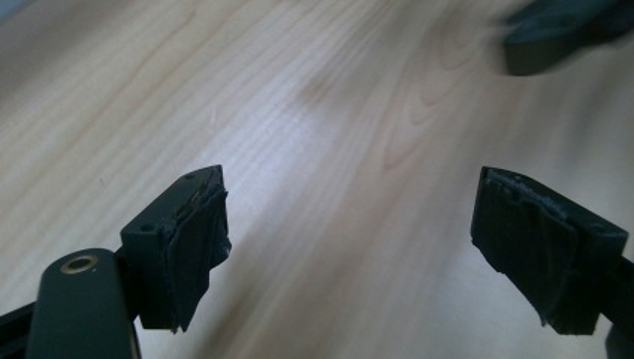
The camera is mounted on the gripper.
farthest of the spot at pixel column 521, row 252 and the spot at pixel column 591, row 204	the spot at pixel column 591, row 204
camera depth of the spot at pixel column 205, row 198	83mm
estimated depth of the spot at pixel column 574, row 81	204mm
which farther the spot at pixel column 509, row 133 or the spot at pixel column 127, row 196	the spot at pixel column 509, row 133
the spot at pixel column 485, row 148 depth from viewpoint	172mm
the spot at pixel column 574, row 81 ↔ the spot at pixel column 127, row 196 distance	260mm
